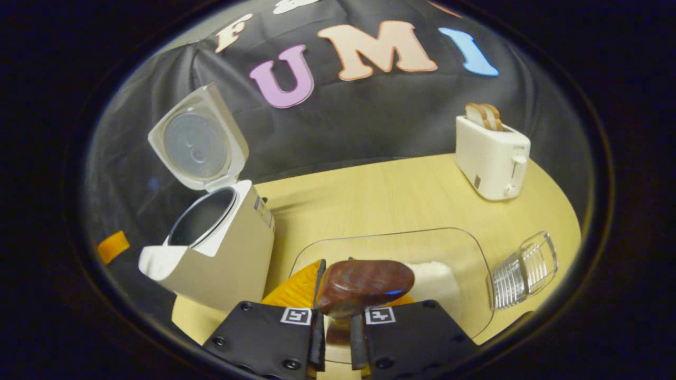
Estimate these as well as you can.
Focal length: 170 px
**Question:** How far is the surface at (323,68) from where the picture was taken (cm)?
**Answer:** 44.2 centimetres

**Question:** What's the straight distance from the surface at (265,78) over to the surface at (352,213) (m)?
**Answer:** 0.688 metres

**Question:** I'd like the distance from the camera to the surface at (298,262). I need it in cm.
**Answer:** 30.3 centimetres

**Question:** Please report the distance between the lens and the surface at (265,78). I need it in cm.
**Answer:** 49.5 centimetres

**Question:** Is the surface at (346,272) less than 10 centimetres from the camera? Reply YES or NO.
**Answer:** YES

